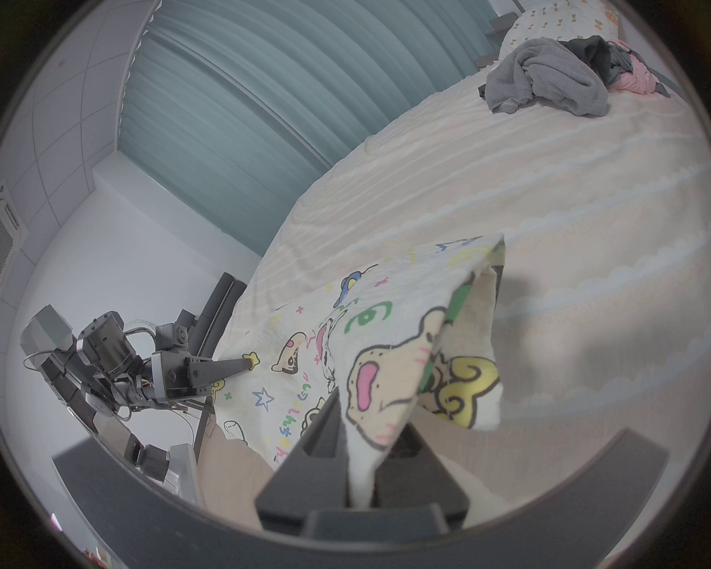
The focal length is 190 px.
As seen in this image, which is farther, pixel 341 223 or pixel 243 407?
pixel 341 223

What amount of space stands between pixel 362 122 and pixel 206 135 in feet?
4.62

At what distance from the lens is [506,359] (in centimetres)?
10.9

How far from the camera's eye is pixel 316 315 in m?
0.19

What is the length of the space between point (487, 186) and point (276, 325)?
1.017 ft

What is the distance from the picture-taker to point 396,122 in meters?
0.81

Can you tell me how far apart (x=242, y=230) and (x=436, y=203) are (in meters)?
2.46

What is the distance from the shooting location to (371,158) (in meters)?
0.63

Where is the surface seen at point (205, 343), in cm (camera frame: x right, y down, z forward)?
(-164.4, 63.8, 172.1)

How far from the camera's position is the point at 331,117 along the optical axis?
1.11 meters

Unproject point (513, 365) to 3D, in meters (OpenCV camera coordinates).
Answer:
(0.110, 0.056, 0.103)

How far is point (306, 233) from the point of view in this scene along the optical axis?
0.65 meters

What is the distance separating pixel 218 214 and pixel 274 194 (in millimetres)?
899

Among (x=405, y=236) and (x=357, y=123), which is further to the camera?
(x=357, y=123)

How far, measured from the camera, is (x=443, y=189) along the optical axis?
0.26 metres

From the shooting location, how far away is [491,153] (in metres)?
0.22

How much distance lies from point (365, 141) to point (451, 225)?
1078 millimetres

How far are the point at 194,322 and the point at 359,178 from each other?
2.26m

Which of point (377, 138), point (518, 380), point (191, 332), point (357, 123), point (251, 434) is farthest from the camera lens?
point (191, 332)

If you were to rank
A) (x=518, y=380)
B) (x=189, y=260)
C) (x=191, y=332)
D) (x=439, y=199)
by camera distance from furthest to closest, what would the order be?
(x=189, y=260)
(x=191, y=332)
(x=439, y=199)
(x=518, y=380)

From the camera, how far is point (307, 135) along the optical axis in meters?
1.23

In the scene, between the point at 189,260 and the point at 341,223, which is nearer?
the point at 341,223

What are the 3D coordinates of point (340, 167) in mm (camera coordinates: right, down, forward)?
(-86, -673, 990)
